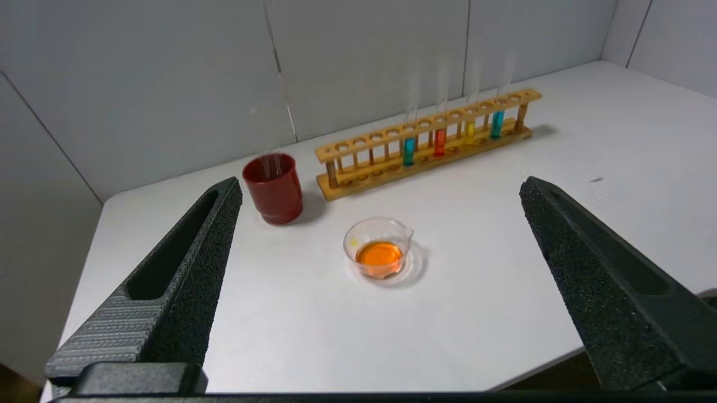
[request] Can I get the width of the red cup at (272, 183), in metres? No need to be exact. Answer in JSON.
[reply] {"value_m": 0.07}
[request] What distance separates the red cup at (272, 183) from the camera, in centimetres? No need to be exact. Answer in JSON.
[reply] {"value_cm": 52}
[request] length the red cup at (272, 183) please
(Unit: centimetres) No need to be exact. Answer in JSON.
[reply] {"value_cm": 11}
